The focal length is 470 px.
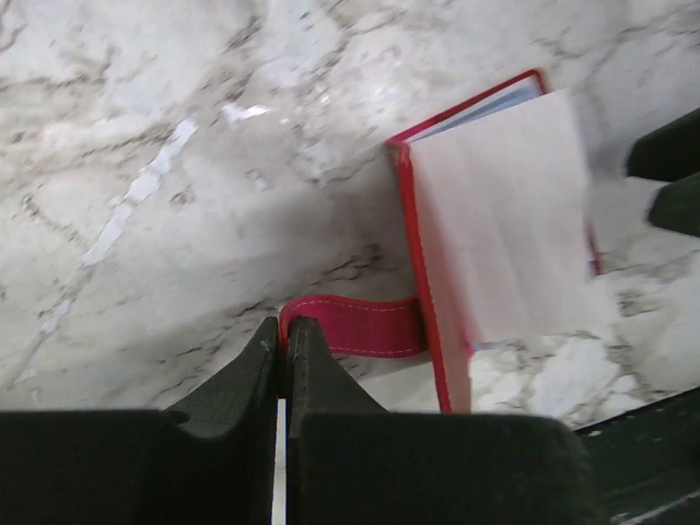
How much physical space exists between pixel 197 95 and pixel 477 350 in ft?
0.540

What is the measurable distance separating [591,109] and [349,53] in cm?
12.6

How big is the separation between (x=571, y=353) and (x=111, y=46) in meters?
0.248

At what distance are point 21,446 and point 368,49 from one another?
0.619 ft

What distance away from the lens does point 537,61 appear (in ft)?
0.725

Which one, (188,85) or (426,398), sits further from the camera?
(426,398)

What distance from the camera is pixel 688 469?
0.297 meters

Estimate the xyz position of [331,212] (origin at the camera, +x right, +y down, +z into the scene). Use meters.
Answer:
(-0.008, -0.020, 0.191)

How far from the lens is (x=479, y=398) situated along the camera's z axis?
232 millimetres

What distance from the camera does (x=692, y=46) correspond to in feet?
0.841

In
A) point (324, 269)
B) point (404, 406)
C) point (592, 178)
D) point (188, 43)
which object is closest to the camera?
point (188, 43)

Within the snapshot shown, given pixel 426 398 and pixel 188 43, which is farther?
pixel 426 398

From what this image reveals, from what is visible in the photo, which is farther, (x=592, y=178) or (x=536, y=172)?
(x=592, y=178)

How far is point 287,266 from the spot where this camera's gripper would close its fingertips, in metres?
0.044

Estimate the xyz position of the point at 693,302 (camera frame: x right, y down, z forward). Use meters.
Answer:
(0.194, 0.023, 0.282)

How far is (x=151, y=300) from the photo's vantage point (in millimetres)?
168

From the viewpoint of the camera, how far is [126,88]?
0.515 feet

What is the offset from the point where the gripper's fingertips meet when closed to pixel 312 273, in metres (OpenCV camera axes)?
(0.004, -0.016, 0.044)

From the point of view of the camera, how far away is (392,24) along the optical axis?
192mm

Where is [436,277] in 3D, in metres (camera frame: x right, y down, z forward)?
(0.033, 0.006, 0.187)

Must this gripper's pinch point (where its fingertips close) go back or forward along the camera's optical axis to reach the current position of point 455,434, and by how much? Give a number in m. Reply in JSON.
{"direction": "back", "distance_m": 0.115}

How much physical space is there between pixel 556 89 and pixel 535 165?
7.1 cm

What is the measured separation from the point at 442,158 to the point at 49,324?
154mm

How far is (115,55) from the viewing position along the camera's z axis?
155 mm

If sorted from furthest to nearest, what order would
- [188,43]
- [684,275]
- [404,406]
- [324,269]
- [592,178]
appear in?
[684,275], [592,178], [404,406], [324,269], [188,43]

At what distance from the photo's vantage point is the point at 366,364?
0.675 feet

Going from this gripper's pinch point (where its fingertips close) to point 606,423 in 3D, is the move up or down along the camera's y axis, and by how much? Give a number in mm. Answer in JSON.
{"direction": "down", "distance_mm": 68}
